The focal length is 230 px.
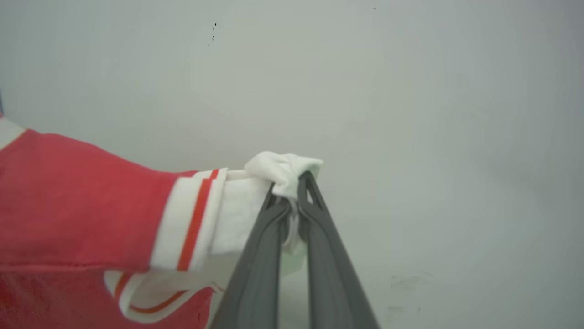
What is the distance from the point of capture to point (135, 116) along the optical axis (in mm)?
565

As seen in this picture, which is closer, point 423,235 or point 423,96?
point 423,96

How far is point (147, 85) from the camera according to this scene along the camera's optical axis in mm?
533

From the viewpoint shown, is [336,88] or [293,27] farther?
[336,88]

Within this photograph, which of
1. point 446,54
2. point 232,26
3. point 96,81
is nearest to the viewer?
point 446,54

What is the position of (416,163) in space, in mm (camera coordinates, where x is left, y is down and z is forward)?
(-273, 2, 480)

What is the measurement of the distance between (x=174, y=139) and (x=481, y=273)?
849 mm

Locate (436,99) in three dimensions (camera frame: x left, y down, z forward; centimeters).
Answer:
(-25.1, -10.8, 37.5)

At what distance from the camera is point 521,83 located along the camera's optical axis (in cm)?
33.1

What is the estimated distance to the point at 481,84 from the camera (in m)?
0.349

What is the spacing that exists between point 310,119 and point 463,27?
0.974 feet

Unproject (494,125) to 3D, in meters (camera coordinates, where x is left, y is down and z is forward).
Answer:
(-0.349, -0.063, 0.367)

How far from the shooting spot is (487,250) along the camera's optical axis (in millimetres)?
516

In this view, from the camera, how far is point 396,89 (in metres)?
0.406

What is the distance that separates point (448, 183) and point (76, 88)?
0.964 metres

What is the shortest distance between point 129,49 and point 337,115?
1.686ft

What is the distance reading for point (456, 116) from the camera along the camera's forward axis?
0.383 m

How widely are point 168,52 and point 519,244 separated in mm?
936

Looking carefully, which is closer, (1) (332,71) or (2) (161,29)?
(1) (332,71)

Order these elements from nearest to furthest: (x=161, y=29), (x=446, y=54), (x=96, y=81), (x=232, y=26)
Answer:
(x=446, y=54) → (x=232, y=26) → (x=161, y=29) → (x=96, y=81)

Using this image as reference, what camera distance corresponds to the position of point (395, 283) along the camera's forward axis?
58.5 cm

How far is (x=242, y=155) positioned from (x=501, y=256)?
2.224 feet

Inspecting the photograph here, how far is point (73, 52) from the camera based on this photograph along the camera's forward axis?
54.1 cm
